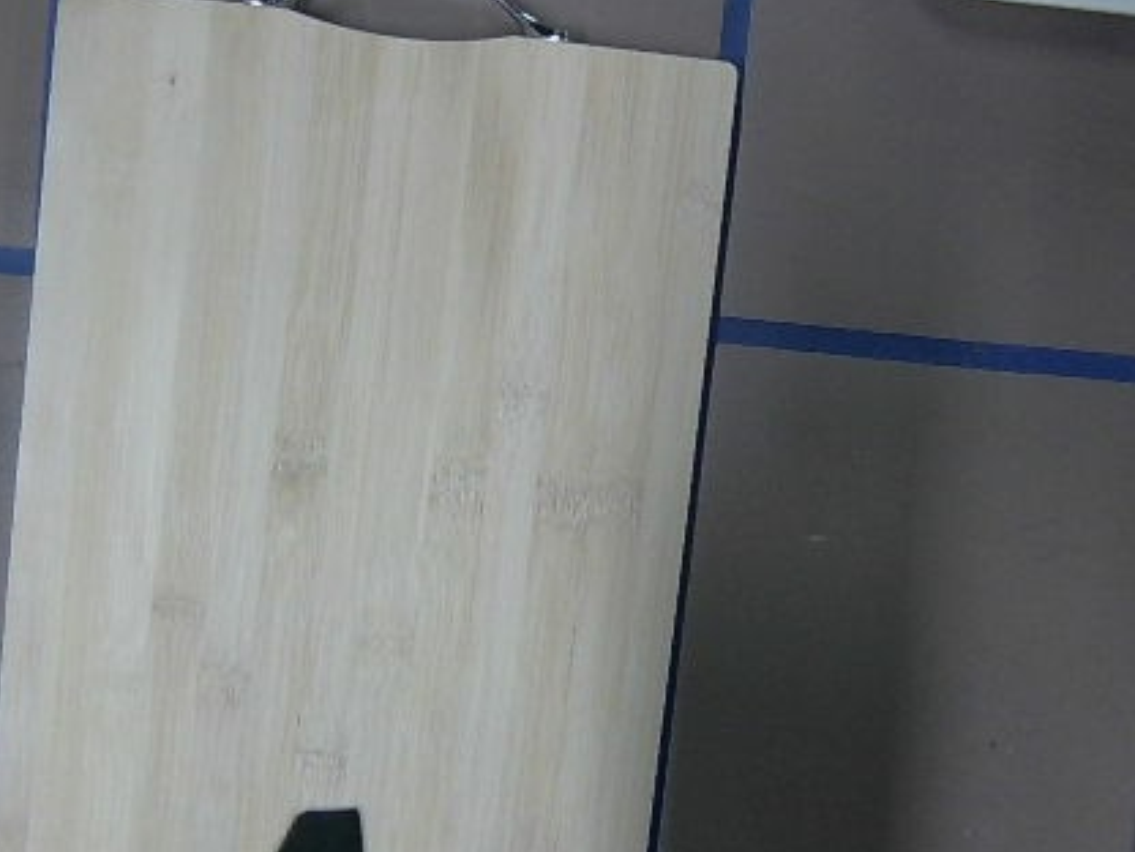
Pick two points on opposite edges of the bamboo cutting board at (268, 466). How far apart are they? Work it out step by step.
Actual size ≈ 24.0 cm
Endpoints: (23, 439), (682, 512)
Size in pixels = √((682 − 23)² + (512 − 439)²) = 663 px
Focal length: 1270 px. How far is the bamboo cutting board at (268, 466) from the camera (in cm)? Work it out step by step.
Distance = focal length × actual size / size in pixels = 1270 × 24.0 / 663 = 46.0 cm
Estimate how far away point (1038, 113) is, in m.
0.46
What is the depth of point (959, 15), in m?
0.46
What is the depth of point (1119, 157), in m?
0.46
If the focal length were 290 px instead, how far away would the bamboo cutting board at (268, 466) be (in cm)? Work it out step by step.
Distance = focal length × actual size / size in pixels = 290 × 24.0 / 663 = 10.5 cm
